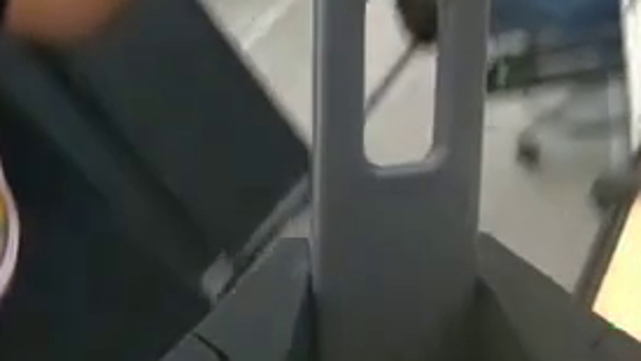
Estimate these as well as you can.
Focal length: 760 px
Of the grey brush @ 395,182 and pixel 236,129, the one sitting further away is pixel 236,129.
A string stretched from pixel 255,115 to pixel 194,54 would measure 1 foot.
Pixel 278,52 sits 13 feet from the camera.
Pixel 255,115 lies at roughly 8 feet from the camera.
The z-distance from the camera to pixel 89,71 is 7 feet.
The camera is separated from pixel 194,54 by 8 feet.
The straight-line distance between pixel 236,129 and the grey brush @ 395,182 is 8 feet.
